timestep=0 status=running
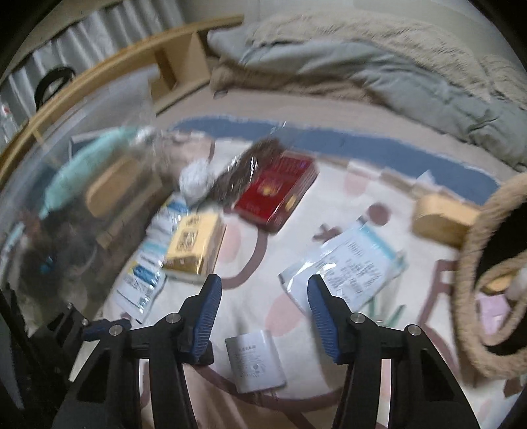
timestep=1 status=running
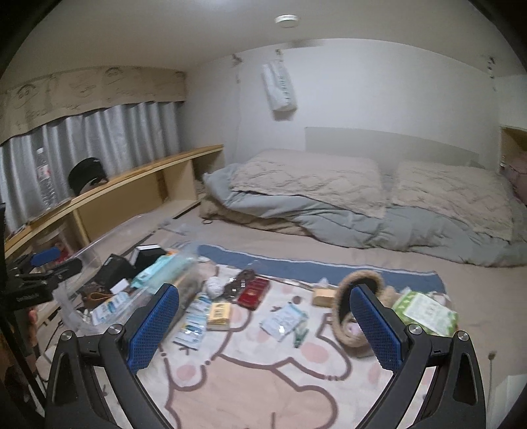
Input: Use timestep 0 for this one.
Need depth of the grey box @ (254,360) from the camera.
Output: 125 mm.
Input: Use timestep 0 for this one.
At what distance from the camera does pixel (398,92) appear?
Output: 293 mm or so.
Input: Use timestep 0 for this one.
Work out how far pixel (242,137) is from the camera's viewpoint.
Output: Approximately 324 mm.
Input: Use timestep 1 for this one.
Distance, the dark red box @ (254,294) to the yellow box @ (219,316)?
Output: Looks like 107 mm.
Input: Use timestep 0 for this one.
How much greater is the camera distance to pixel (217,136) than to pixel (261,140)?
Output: That's about 87 mm.
